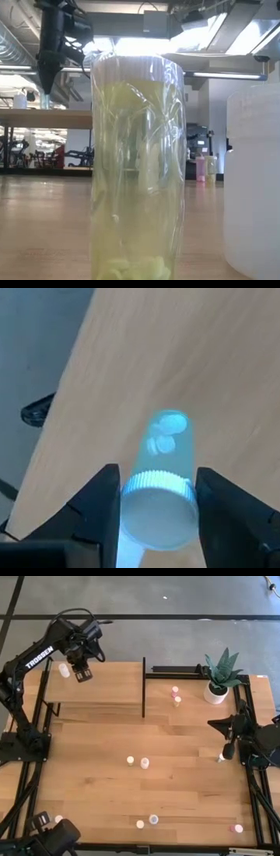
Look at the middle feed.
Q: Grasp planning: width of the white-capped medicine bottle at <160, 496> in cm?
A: 1.8 centimetres.
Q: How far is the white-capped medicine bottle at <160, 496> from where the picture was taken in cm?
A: 9.2 centimetres.
